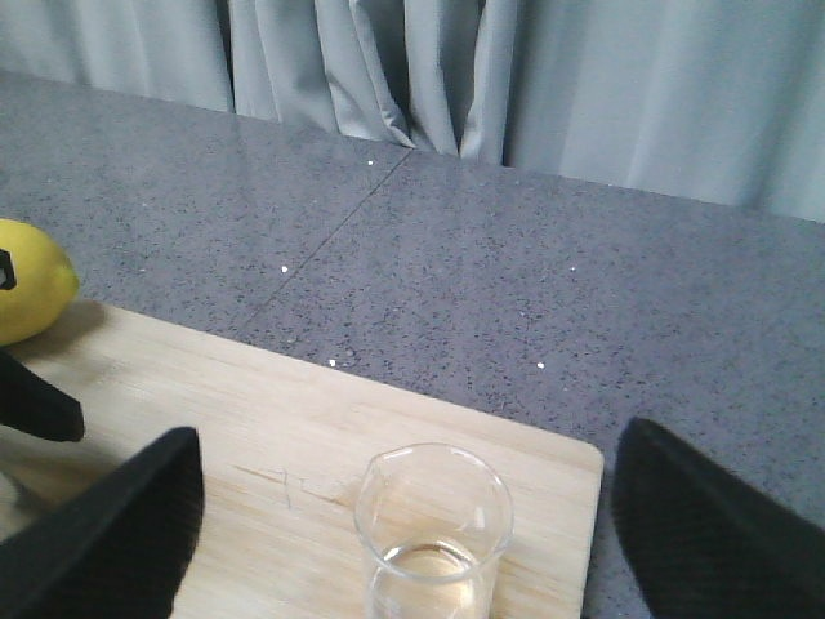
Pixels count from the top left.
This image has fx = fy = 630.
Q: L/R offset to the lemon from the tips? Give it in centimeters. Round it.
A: Relative to the jaws, the side-to-side position of the lemon is 18cm left.
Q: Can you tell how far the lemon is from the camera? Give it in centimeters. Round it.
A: The range from the camera to the lemon is 32cm.
